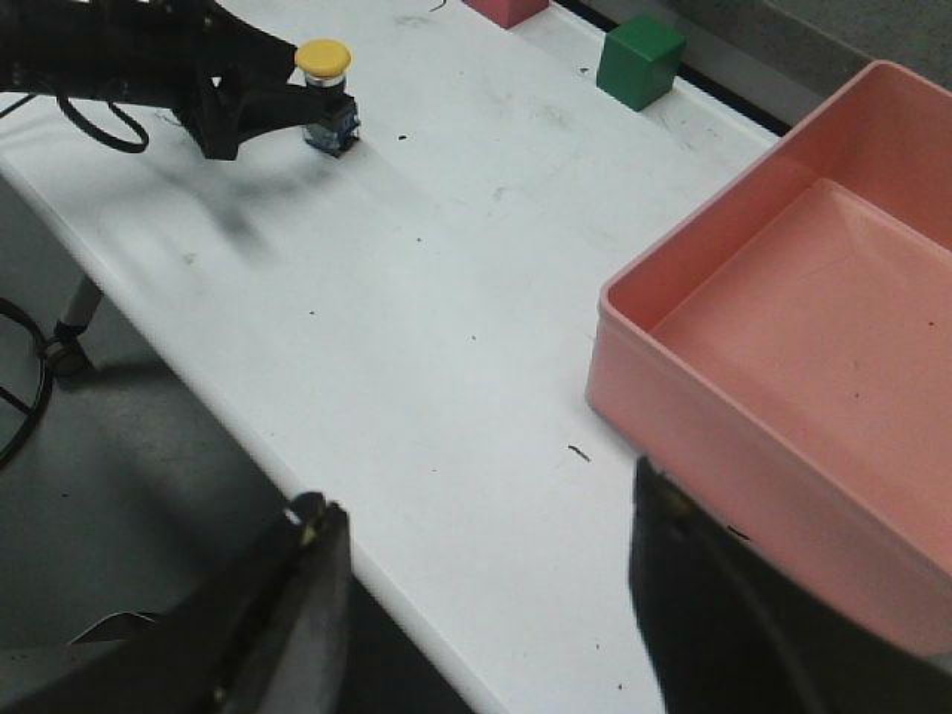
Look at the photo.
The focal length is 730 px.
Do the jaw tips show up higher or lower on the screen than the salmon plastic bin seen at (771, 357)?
lower
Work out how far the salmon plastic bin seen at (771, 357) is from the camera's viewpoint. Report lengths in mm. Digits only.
485
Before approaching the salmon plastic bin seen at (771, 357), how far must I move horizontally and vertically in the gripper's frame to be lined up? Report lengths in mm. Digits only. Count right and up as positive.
+192, -110
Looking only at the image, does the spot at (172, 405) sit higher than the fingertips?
yes
